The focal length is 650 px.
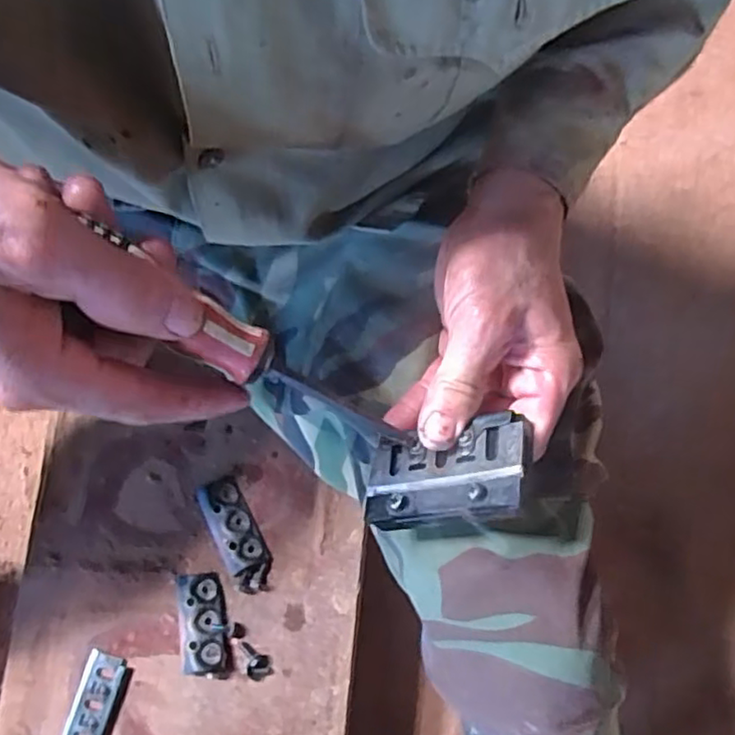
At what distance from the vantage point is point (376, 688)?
589mm

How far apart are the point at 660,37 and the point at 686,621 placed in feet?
1.716

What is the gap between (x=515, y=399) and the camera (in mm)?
310

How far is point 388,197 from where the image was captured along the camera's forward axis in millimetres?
385

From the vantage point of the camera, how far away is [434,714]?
58.5 cm

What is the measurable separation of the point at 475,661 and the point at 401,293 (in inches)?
8.02

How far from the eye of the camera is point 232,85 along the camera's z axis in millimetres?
249

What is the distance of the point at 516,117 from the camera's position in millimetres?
319

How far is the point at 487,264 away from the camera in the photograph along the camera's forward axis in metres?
0.294

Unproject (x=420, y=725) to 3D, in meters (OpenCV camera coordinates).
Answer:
(0.053, 0.344, 0.583)

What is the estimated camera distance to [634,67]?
326mm

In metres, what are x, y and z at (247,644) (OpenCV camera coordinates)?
(-0.098, 0.234, 0.526)

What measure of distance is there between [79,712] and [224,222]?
16.67 inches

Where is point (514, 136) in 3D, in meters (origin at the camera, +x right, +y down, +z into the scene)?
(0.072, -0.107, 0.313)

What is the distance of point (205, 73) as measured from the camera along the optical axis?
0.241 meters

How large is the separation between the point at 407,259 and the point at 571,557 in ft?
0.621
